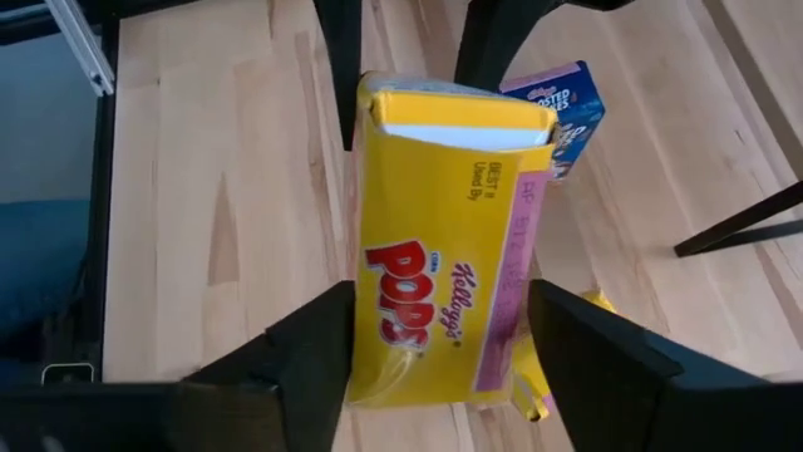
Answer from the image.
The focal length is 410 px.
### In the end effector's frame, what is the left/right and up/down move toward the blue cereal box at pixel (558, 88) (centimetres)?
right: 8.6 centimetres, then up: 4.7 centimetres

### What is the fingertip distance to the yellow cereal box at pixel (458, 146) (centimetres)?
4.9 centimetres

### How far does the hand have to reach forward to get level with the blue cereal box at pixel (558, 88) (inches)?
7.2 inches

